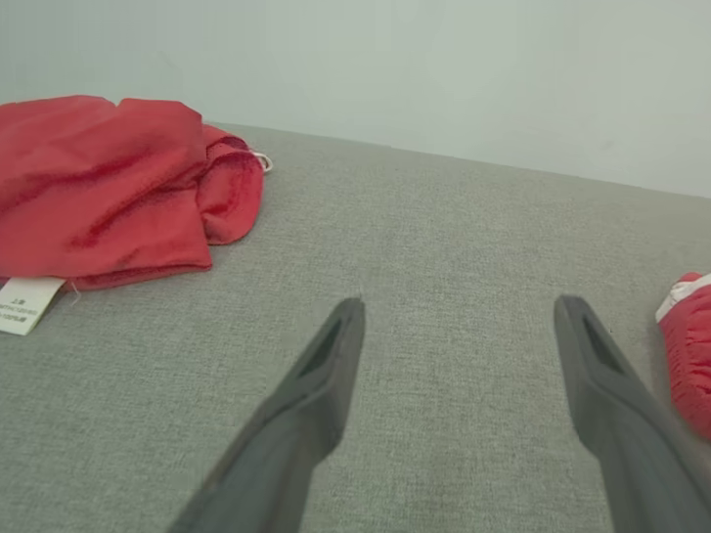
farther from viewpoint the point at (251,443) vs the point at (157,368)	The point at (157,368).
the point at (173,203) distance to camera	28.3 centimeters.
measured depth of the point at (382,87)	62.0 centimeters.
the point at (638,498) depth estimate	5.7 centimeters.
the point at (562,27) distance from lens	54.8 centimeters.
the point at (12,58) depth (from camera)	68.0 centimeters.
